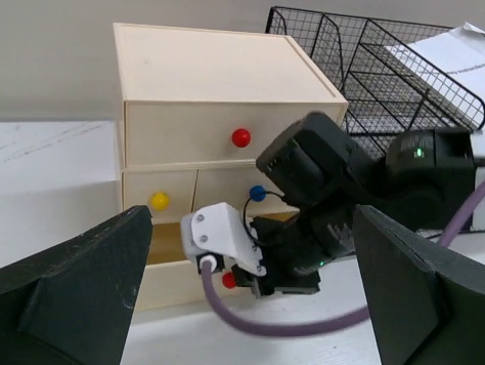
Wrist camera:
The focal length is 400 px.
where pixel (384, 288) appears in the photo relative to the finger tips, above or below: below
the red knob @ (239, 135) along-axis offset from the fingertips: 196 millimeters
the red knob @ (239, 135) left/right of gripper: left
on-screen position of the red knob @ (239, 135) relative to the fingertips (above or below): above
